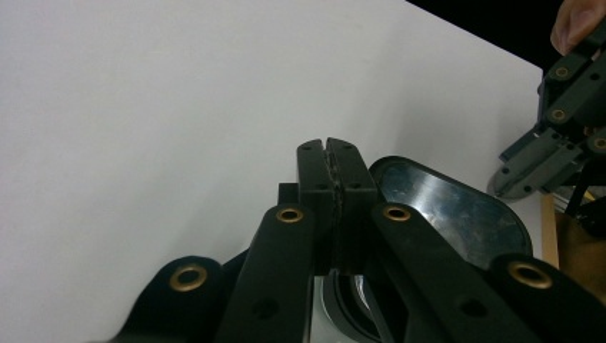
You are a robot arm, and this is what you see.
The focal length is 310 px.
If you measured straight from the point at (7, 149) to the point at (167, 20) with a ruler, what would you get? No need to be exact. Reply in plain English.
I get 16 cm.
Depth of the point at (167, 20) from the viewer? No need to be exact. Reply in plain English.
About 27 cm from the camera.
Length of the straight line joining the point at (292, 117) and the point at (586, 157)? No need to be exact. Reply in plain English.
Around 18 cm.
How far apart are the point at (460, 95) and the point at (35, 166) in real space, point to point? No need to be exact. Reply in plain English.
Straight line: 36 cm.
